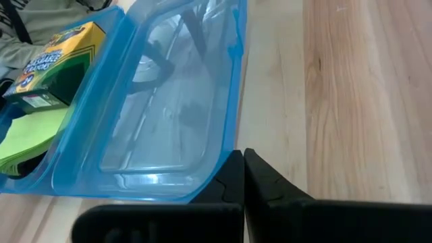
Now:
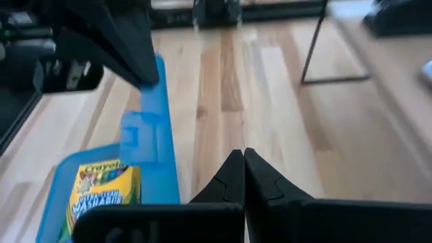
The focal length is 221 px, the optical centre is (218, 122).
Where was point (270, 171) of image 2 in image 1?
on the gripper
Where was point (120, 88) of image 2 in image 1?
out of view
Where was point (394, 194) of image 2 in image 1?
out of view
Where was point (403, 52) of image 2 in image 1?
out of view
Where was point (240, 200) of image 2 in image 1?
on the gripper
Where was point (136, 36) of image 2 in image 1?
moved
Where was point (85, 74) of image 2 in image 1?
out of view
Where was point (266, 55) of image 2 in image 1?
out of view
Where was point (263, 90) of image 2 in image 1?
out of view
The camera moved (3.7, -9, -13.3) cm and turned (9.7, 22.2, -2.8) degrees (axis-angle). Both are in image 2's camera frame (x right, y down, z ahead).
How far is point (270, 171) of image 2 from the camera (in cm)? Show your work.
In image 1: it moves with the camera, so can't triangulate
Depth by eye ~ 8.0 cm
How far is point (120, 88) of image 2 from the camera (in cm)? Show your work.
In image 1: out of view, so can't triangulate
Depth by eye ~ 43.5 cm
